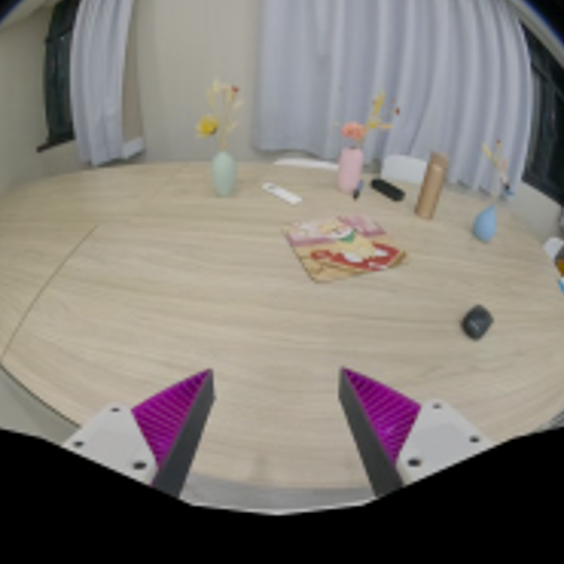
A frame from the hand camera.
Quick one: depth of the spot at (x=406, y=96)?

954 millimetres

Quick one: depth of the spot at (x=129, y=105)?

977 millimetres

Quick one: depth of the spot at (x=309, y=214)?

686 millimetres

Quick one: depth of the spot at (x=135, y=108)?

1038 millimetres

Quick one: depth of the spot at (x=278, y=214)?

678 millimetres

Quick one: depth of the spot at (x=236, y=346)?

396 millimetres

